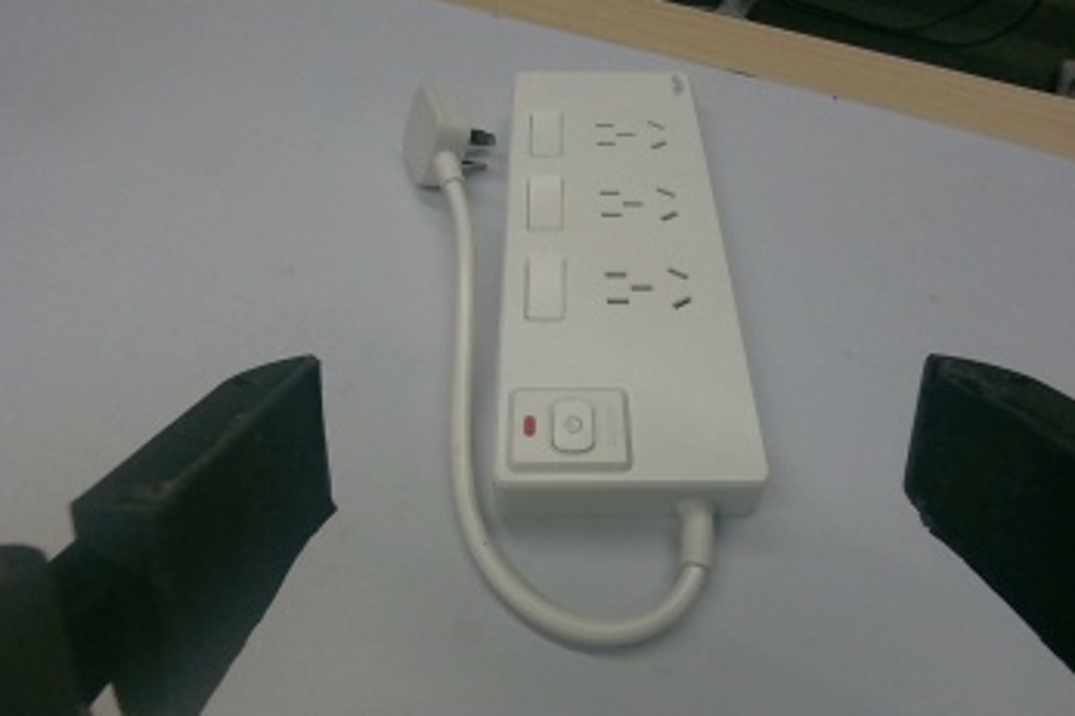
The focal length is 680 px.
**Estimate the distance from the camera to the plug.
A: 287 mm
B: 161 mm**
A

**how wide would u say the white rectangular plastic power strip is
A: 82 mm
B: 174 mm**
A

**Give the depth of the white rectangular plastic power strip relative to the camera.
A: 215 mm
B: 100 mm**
A

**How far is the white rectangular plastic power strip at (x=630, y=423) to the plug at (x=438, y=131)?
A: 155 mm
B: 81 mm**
A

